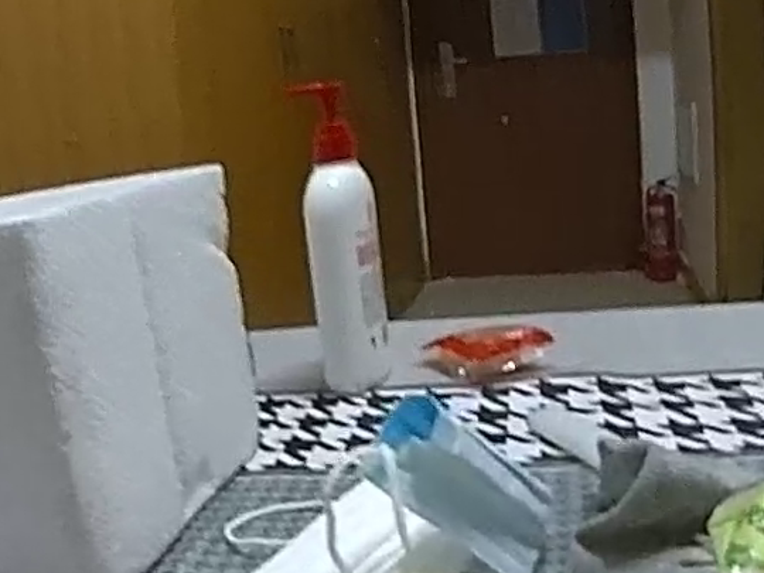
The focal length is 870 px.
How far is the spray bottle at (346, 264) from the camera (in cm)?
56.5
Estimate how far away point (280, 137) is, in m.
2.12
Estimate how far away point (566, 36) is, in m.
3.81
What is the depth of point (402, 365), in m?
0.62
